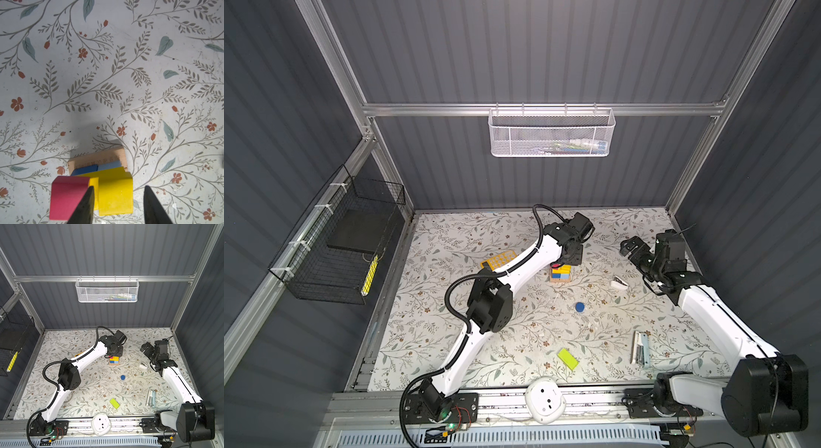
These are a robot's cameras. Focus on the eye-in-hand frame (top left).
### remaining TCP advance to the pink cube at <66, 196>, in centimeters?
1.0

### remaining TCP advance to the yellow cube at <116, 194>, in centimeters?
1.3

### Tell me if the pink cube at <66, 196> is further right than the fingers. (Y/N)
N.

